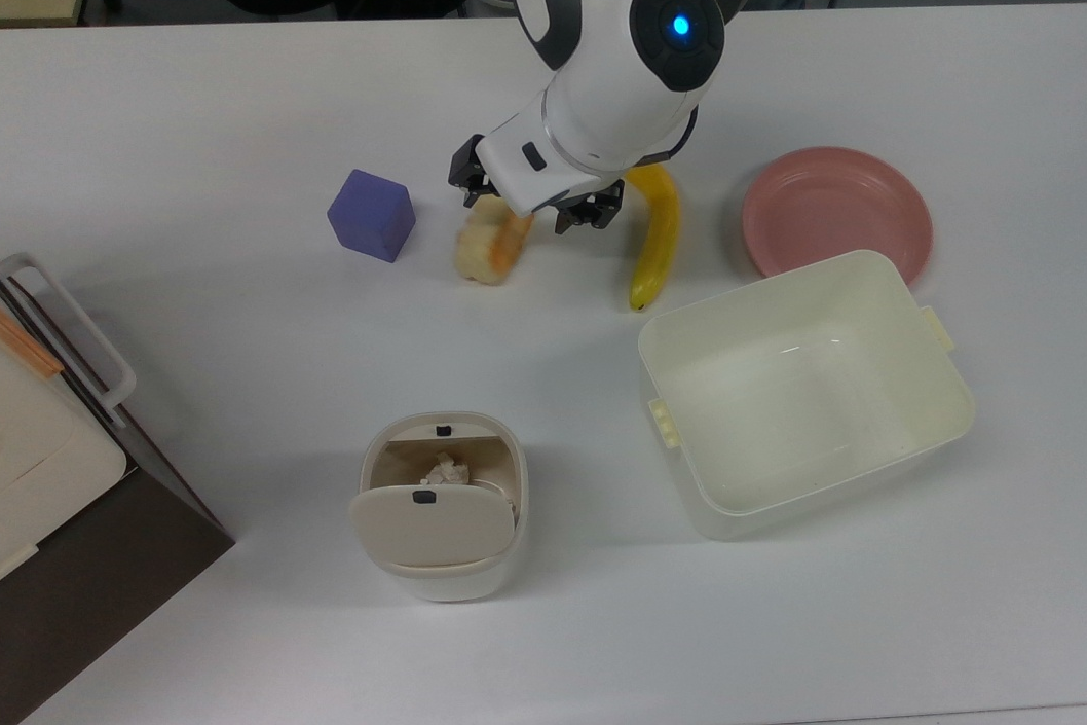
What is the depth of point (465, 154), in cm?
78.6
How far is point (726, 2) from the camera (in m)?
0.657
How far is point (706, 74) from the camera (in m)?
0.579
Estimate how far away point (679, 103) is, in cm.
58.5
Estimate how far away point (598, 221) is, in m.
0.845
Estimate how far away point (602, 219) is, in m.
0.840
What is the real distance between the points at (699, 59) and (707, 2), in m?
0.038
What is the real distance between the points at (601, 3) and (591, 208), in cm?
29.0
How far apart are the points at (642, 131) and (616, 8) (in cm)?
8.3
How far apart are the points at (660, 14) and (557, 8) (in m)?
0.076
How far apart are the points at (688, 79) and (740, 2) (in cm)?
12.9
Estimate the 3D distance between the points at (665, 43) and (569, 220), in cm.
31.4
